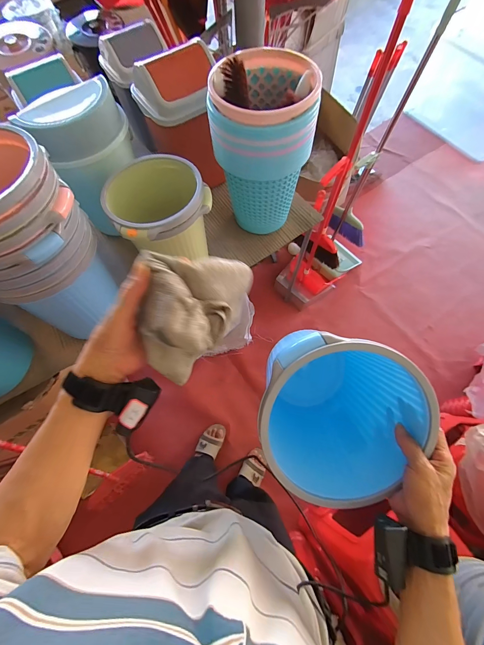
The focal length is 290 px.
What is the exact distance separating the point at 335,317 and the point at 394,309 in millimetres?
387

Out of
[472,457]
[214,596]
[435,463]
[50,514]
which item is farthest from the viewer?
[472,457]

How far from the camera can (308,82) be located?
0.65m

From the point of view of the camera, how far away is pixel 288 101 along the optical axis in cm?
60.1

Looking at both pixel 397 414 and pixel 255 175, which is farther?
pixel 255 175

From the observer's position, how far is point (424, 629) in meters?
0.32

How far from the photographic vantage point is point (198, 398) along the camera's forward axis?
1.47 m

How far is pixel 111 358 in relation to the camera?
1.080 ft

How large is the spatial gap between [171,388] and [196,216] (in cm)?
99.4

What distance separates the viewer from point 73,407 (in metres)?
0.33

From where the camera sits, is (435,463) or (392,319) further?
(392,319)

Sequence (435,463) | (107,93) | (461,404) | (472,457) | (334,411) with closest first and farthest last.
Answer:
(435,463) < (334,411) < (107,93) < (472,457) < (461,404)

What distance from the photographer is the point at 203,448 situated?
127.0cm

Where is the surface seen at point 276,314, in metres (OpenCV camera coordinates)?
(0.190, -0.046, 1.575)

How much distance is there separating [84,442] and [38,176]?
442 mm

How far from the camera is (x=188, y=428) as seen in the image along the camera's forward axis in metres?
1.44

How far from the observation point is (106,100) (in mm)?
715

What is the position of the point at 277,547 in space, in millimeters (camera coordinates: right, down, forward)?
(52, 333, 423)

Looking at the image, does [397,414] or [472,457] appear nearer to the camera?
[397,414]

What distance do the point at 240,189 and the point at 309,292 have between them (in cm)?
93.0

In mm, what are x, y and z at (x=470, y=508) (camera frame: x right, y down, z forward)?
(655, 535, 822)

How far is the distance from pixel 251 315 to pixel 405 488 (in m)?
1.24

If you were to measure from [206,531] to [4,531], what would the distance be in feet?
0.80
